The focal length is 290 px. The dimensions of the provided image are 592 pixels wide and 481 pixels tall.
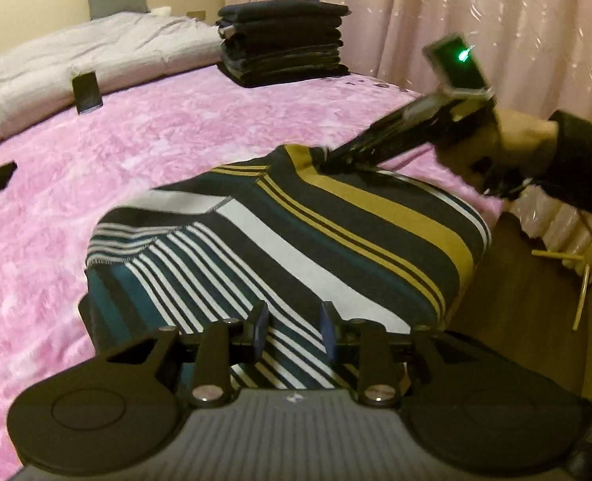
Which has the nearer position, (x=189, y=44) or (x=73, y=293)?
(x=73, y=293)

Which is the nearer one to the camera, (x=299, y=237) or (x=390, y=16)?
(x=299, y=237)

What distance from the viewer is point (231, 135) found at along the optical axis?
0.461 meters

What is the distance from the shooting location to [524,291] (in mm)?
920

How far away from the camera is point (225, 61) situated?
30.16 inches

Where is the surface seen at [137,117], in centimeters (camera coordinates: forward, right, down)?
(52.6, -33.6, -26.3)

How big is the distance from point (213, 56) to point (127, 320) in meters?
0.983

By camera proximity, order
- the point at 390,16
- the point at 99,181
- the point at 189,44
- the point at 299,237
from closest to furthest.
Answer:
1. the point at 299,237
2. the point at 99,181
3. the point at 189,44
4. the point at 390,16

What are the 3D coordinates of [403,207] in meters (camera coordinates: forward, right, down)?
(0.226, 0.086, -0.026)

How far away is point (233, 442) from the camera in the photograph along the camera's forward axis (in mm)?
46

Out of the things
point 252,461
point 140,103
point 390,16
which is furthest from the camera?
point 390,16

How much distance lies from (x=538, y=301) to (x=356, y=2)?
161.0 cm

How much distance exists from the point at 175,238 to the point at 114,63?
2.685 feet

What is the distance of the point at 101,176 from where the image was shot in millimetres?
361

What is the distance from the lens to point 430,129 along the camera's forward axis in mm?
226

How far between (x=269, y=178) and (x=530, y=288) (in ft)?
4.028

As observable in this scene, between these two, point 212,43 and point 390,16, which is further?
point 390,16

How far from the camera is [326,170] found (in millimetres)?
267

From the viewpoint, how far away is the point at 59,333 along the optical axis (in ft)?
0.577

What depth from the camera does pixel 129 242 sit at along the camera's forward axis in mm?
208

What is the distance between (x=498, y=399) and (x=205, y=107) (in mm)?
654

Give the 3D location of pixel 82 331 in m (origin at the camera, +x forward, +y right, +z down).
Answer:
(0.184, -0.172, 0.072)

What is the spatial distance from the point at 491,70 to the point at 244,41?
39.35 inches
